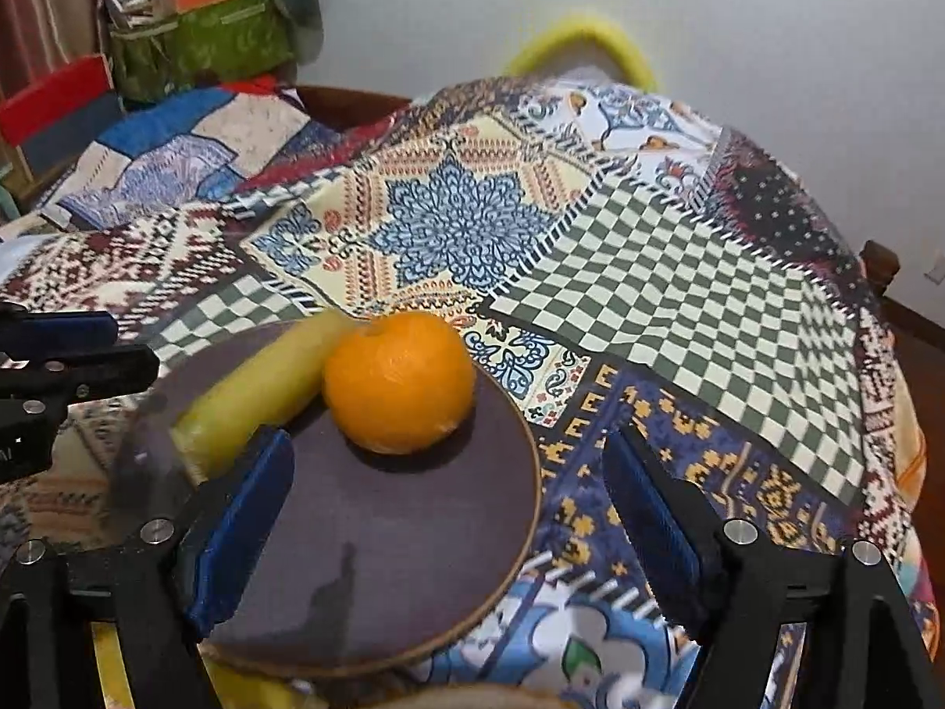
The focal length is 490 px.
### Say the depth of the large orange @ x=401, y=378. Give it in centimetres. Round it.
roughly 18 cm

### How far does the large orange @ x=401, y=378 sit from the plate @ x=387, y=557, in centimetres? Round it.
roughly 7 cm

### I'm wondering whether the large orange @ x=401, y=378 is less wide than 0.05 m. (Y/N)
N

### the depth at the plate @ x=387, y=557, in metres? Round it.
roughly 0.17 m

